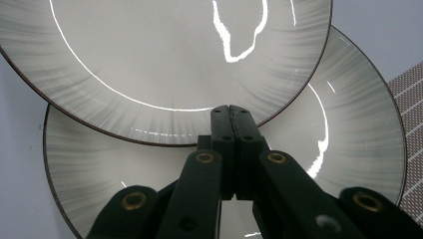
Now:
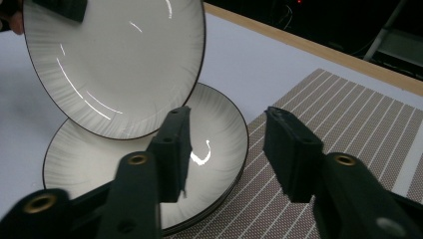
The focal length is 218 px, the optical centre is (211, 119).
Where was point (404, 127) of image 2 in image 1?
out of view
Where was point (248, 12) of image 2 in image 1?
out of view
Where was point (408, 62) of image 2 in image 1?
out of view
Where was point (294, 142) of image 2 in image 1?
on the gripper
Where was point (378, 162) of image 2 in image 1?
out of view
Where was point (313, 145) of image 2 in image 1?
on the gripper
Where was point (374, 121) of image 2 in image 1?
out of view
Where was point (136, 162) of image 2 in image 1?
on the gripper
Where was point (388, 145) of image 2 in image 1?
out of view
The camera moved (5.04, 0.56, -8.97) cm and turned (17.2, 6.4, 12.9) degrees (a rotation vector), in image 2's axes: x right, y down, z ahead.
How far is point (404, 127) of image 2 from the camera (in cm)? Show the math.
In image 1: out of view, so can't triangulate
Estimated depth ~ 26.6 cm
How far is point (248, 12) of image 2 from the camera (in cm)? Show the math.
In image 1: out of view, so can't triangulate
Estimated depth ~ 165.0 cm
